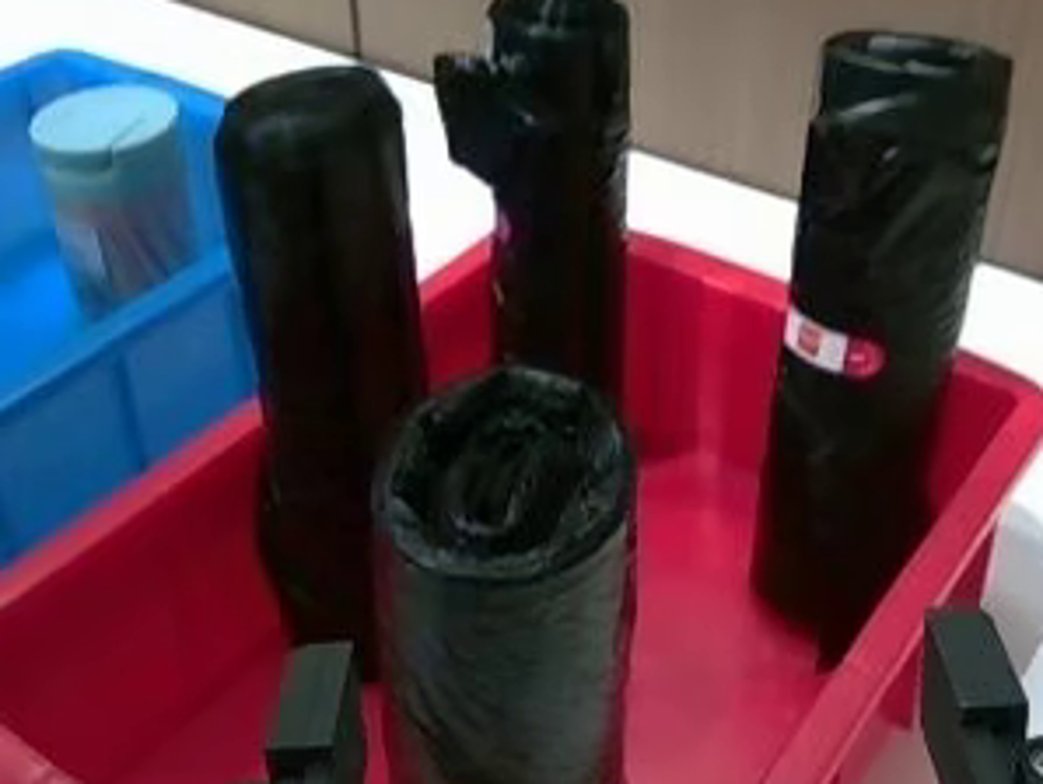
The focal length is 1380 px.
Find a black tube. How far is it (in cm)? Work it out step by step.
Location: (512, 477)
Opposite edges: (387, 685), (625, 680)
Apparent size = √((625 - 387)² + (685 - 680)²) = 238 px
Real size ≈ 3.6 cm
Depth = focal length · real size / apparent size = 1380 · 3.6 / 238 = 20.9 cm
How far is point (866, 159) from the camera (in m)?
0.317
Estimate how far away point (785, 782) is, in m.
0.267
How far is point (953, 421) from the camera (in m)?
0.382
